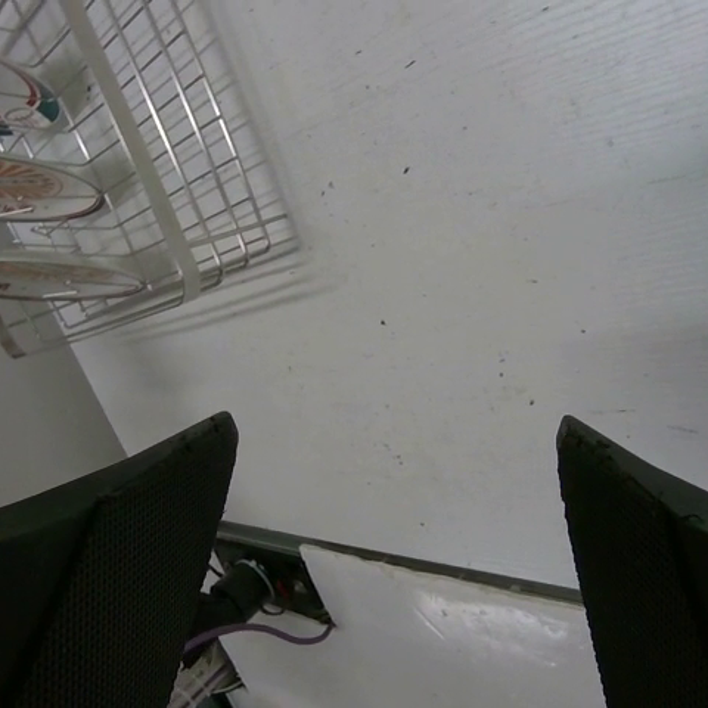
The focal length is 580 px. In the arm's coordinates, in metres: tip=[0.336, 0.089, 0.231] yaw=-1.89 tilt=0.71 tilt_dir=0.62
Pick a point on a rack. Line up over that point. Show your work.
Rack: at (204, 188)
Spot straight below the gripper: (640, 236)
Gap right in the image ~ -0.361 m
Gap up in the image ~ -0.016 m (as if seen from straight overhead; perspective puts the point's pixel above the landing spot)
Image right, in the arm's axes = (cos(yaw), sin(yaw)) = (cos(-1.89), sin(-1.89)) = (-0.314, -0.949)
Image up, in the arm's axes = (-sin(yaw), cos(yaw)) = (0.949, -0.314)
Move = gap right * image right + gap up * image up = -0.361 * (-0.314, -0.949) + (-0.016) * (0.949, -0.314) = (0.098, 0.348) m
New position = tip + move = (0.336, 0.089) + (0.098, 0.348) = (0.434, 0.437) m
Distance to move = sqrt(0.098**2 + 0.348**2) = 0.362 m
Lined up to begin with (within 0.02 m)? 0.362 >= 0.02, so no
